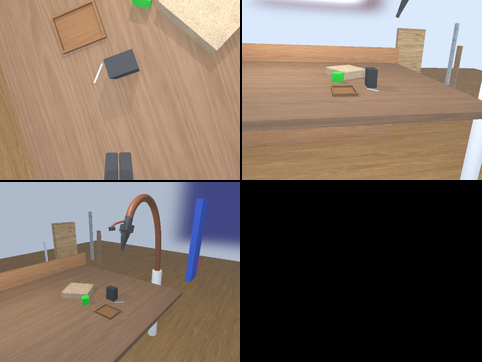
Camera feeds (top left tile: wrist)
Question: how about the tray at (78, 27), is it farther than 300 millimeters from the camera
True or false?
Answer: true

Question: Distance of the box at (121, 64) from camera < 800 millimeters? True or false?
Answer: true

Question: Tell me the distance from the viewpoint to point (140, 126). In millimeters, please. Just the number.
Answer: 439

Question: Can you see whether point (162, 43) or point (225, 31) is farther from the camera?
Answer: point (162, 43)

